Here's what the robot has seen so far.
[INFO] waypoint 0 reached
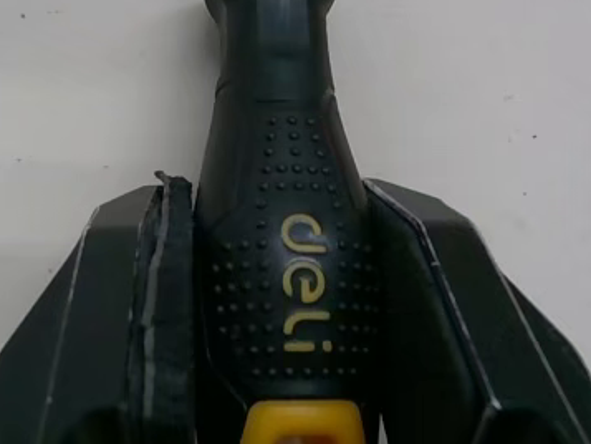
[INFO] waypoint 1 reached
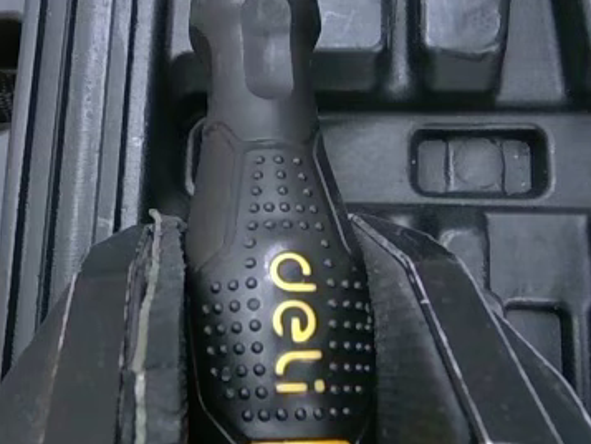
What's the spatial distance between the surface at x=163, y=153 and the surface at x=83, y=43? 0.9 inches
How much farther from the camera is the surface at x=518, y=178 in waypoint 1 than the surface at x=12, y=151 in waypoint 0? 0.8 inches
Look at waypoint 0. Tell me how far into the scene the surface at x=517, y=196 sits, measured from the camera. 4.4 inches
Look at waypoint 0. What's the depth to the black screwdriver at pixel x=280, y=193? 3.1 inches
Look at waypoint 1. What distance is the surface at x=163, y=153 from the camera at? 4.6 inches
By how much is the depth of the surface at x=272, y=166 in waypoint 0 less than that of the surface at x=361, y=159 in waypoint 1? 1.8 inches
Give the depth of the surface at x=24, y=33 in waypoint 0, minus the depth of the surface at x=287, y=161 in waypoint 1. 1.0 inches
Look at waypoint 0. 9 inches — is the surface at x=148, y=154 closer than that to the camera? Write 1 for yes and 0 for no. 1
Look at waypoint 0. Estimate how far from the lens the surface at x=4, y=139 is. 4.2 inches
